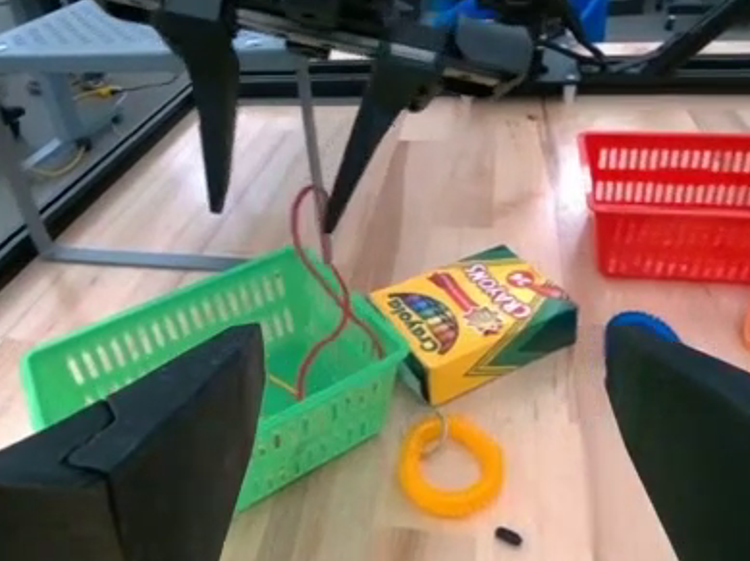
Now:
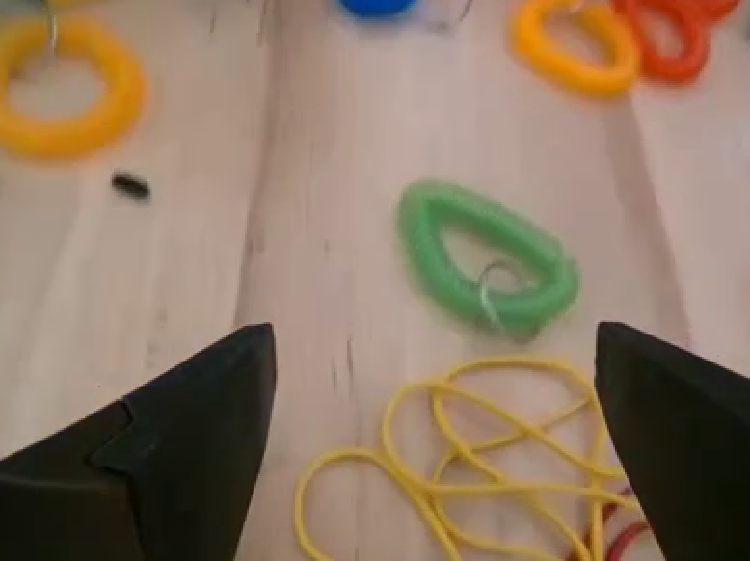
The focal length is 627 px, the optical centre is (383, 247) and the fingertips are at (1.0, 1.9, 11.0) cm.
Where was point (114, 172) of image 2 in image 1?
[497, 527]
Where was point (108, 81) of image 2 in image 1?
[481, 461]
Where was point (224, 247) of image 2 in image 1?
out of view
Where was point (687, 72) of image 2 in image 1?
out of view
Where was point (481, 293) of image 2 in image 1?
out of view
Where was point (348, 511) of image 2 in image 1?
out of view
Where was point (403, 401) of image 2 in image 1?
out of view
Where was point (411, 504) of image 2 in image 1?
out of view
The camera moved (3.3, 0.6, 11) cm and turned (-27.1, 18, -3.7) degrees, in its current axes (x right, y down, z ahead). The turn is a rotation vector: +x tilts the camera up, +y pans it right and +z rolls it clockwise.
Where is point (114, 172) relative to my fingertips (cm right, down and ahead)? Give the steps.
Match in image 1: (497, 527)
Lens distortion: small
Corrected for the turn = (497, 527) rotated by (27.1, -18, 3.7) degrees = (286, 211)
Shift in x = 286 - 114 = 172 px
Pixels from centre = 286 - 383 = -97 px
Depth = (focal length × move right - pixels from centre × move ahead) / shift = (627 × 3.3 - (-97) × 11) / 172 = (2069.1 - (-1067)) / 172 = 3136.1 / 172 = 18.2 cm
Right of the camera = (x - centre x) × depth / focal length = (114 - 383) × 18.2 / 627 = -7.8 cm
Down from the camera = (y - centre y) × depth / focal length = (172 - 247) × 18.2 / 627 = -2.2 cm
Offset = (right, down, depth) - fingertips = (-7.8, -2.2, 18.2) - (1.0, 1.9, 11.0) = (-8.8, -4.1, 7.2) cm
If I closed now, would that point be between the fingertips? no
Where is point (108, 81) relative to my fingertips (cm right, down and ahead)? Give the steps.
Match in image 1: (481, 461)
Lens distortion: small
Corrected for the turn = (481, 461) rotated by (27.1, -18, 3.7) degrees = (275, 153)
Shift in x = 275 - 108 = 167 px
Pixels from centre = 275 - 383 = -108 px
Depth = (focal length × move right - pixels from centre × move ahead) / shift = (627 × 3.3 - (-108) × 11) / 167 = (2069.1 - (-1188)) / 167 = 3257.1 / 167 = 19.5 cm
Right of the camera = (x - centre x) × depth / focal length = (108 - 383) × 19.5 / 627 = -8.6 cm
Down from the camera = (y - centre y) × depth / focal length = (81 - 247) × 19.5 / 627 = -5.2 cm
Offset = (right, down, depth) - fingertips = (-8.6, -5.2, 19.5) - (1.0, 1.9, 11.0) = (-9.6, -7.1, 8.5) cm
If I closed now, would that point be between the fingertips? no
